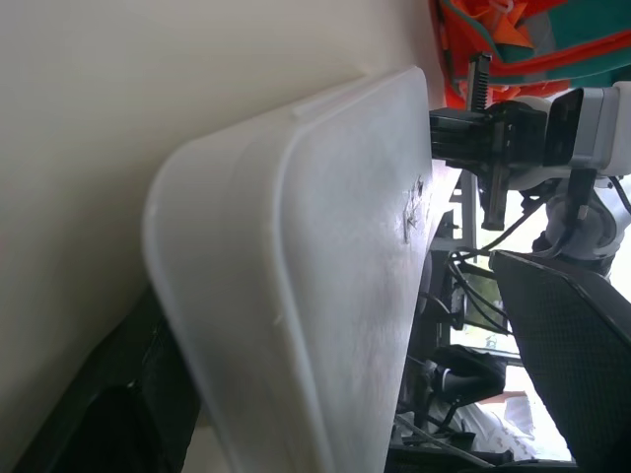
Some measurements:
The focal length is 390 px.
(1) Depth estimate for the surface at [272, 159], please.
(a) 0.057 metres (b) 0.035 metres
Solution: a
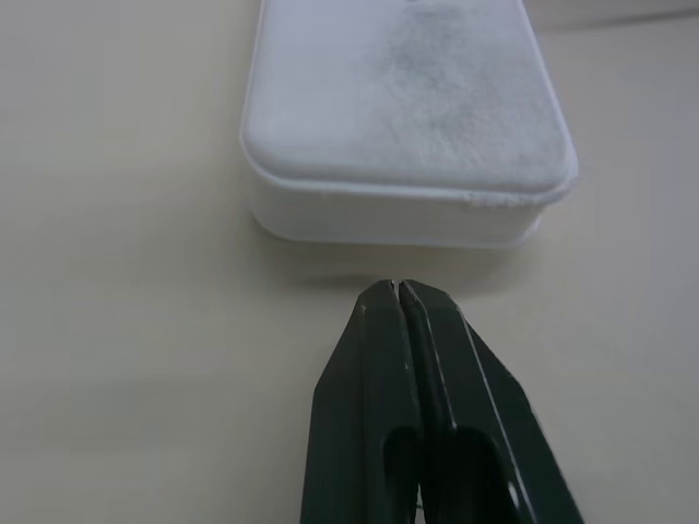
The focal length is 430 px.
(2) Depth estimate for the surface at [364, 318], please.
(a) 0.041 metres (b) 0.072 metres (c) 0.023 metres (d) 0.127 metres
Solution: b
